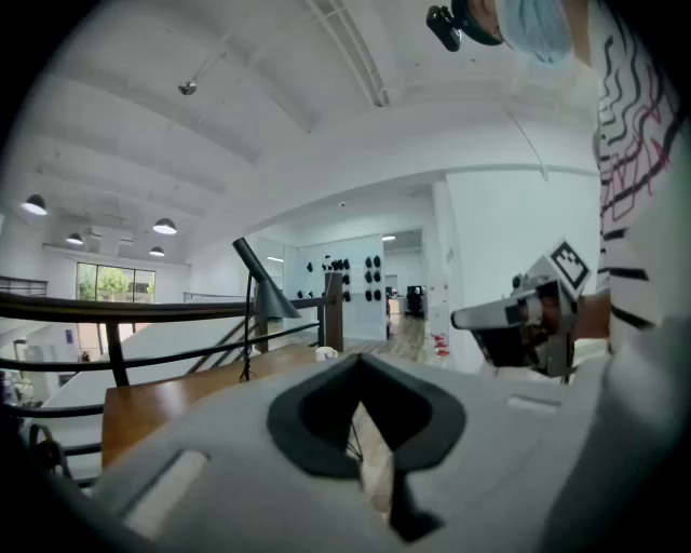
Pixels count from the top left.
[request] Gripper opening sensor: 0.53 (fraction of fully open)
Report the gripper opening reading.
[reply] 0.53 of fully open
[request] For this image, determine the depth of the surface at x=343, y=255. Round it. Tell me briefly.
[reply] 13 ft, roughly.
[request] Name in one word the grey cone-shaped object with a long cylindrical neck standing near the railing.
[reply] Lamp
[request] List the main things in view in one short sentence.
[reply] There is a desk lamp, a railing, a wooden surface, hanging lights, a window, a wall with dark objects on it, and a person in a face mask holding a device with a square marker.
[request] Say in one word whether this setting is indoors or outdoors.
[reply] Indoors
